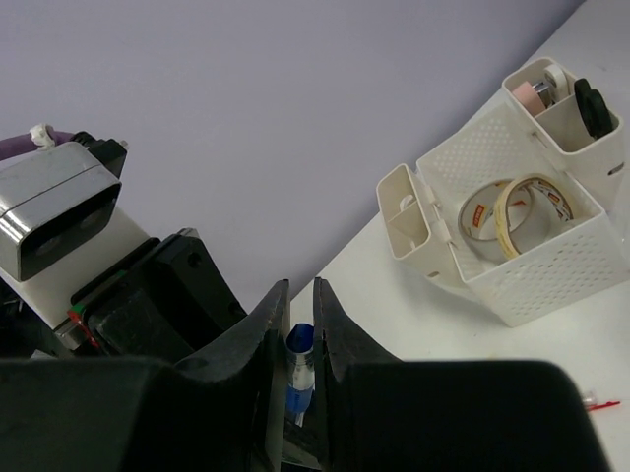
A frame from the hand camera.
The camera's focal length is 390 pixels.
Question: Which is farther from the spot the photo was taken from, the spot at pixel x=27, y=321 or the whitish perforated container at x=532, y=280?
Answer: I think the whitish perforated container at x=532, y=280.

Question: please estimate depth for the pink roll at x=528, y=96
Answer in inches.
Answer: Approximately 13.8 in.

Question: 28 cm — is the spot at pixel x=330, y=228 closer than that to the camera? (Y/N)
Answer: N.

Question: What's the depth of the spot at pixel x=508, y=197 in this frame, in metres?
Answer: Around 0.392 m.

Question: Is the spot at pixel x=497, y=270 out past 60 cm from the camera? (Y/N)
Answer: N.

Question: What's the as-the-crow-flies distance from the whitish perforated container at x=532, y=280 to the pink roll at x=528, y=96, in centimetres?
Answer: About 16.6 cm.

